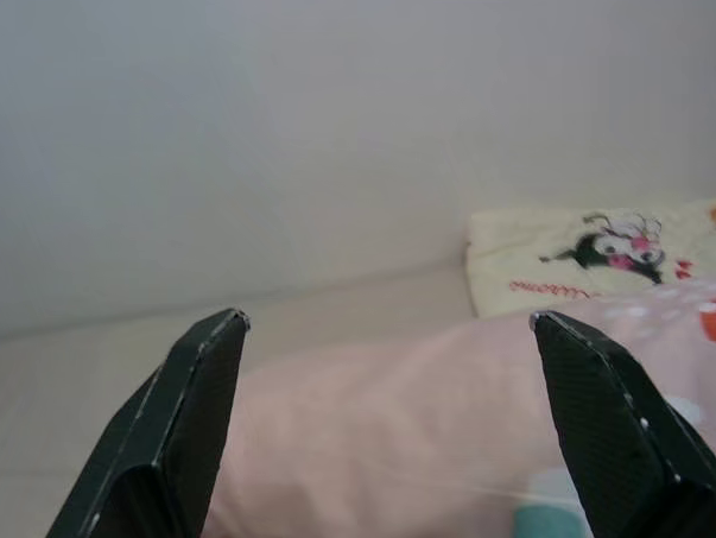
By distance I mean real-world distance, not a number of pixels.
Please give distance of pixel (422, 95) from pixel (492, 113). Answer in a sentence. Measured in 3D, the distance from pixel (422, 95) to pixel (492, 113) is 0.132 m.
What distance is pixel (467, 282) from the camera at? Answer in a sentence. Pixel (467, 282) appears at a camera distance of 0.888 m.
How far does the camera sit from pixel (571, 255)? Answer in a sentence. The range from the camera to pixel (571, 255) is 0.865 m.
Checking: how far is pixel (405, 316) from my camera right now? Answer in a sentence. Measured from the camera, pixel (405, 316) is 0.854 m away.
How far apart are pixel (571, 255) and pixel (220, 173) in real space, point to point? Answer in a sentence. The 3D distance between pixel (571, 255) and pixel (220, 173) comes to 0.650 m.
